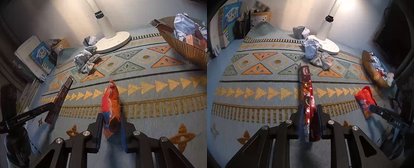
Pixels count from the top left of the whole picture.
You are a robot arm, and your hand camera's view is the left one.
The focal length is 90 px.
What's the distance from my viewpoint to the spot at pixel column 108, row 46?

30.7 cm

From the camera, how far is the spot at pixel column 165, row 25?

13.1 cm

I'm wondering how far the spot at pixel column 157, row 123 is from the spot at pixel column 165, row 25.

19.6 cm

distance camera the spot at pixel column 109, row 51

31.2 cm

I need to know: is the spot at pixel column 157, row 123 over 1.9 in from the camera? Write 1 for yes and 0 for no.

1

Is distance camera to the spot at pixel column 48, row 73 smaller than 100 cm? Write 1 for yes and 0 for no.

1

